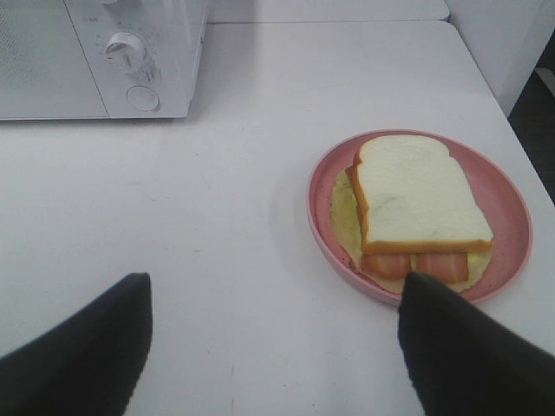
At what distance from the camera does the sandwich at (x=414, y=208) appear?
385 millimetres

Need depth of the surface at (x=480, y=212) from the camera.
383 millimetres

Find the difference in distance from the camera, the surface at (x=62, y=119) versus the surface at (x=25, y=402).
481 millimetres

How far off is the surface at (x=415, y=282) from whoever took this picture?
110 millimetres

What distance separates the surface at (x=329, y=77) from the camera?
599 millimetres

Taking depth into account, what's the distance between the sandwich at (x=414, y=208) and the surface at (x=480, y=212)?
57 millimetres

Tell me how far into the scene the surface at (x=277, y=363) sits, measured from the camera.
352 millimetres

If I'm looking through this camera, how far away is the surface at (x=183, y=204)?
457 millimetres

